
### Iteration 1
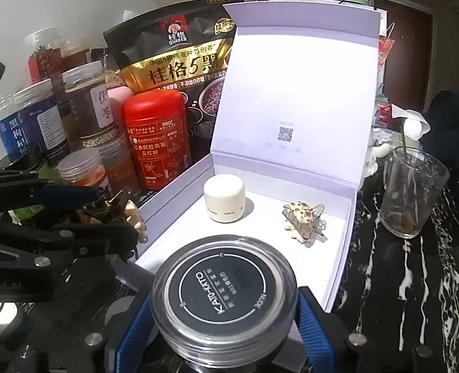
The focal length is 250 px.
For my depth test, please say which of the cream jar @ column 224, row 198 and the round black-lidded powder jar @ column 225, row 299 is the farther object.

the cream jar


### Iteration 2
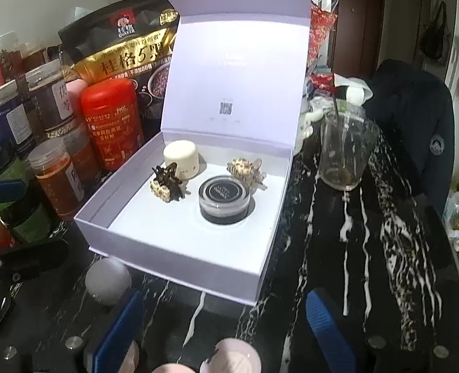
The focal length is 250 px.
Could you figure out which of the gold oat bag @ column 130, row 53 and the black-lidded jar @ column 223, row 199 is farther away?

the gold oat bag

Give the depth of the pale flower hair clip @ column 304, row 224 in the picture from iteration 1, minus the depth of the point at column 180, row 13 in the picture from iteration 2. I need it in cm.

-8.8 centimeters

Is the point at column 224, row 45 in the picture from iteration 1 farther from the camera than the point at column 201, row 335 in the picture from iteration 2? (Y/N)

Y


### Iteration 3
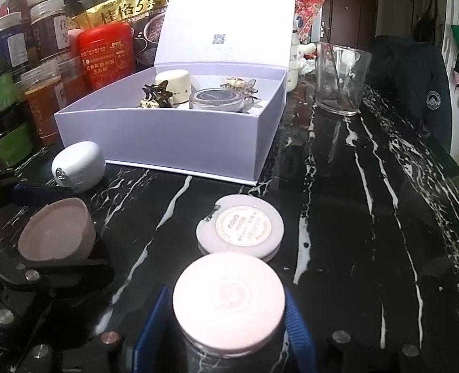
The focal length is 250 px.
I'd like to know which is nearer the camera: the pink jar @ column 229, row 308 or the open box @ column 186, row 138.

the pink jar

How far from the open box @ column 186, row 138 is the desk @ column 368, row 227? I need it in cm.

15.6 centimeters


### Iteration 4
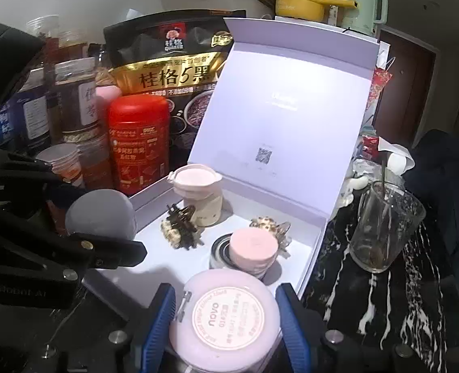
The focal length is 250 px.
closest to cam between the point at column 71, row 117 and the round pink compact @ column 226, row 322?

the round pink compact @ column 226, row 322

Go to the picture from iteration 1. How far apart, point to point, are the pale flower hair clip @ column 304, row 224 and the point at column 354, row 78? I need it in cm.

21.1 centimeters

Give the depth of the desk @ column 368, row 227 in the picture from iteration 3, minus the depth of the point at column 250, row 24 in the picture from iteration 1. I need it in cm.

-17.7 centimeters

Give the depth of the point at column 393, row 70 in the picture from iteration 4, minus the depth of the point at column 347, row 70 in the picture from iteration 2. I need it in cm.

-50.9 centimeters

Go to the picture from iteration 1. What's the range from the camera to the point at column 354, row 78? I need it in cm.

28.4 centimeters

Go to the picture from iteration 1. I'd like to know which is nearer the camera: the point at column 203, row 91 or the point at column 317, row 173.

the point at column 317, row 173

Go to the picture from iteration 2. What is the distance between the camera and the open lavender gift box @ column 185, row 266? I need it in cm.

22.5 centimeters

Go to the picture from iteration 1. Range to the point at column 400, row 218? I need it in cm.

28.2 centimeters

